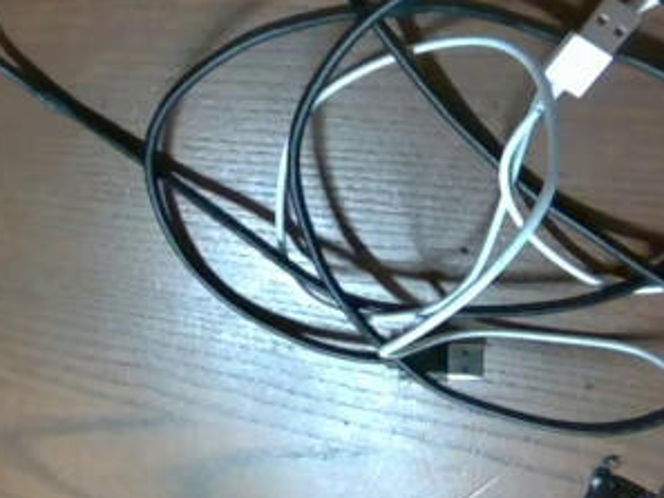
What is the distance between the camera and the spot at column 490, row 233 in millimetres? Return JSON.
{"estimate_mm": 259}

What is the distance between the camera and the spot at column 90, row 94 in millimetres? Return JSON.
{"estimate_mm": 259}

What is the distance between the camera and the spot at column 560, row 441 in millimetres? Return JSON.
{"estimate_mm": 297}

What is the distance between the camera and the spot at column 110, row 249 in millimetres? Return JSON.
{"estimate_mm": 286}

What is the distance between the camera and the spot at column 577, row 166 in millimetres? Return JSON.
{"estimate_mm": 250}

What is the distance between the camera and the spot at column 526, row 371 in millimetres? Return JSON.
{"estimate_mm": 285}

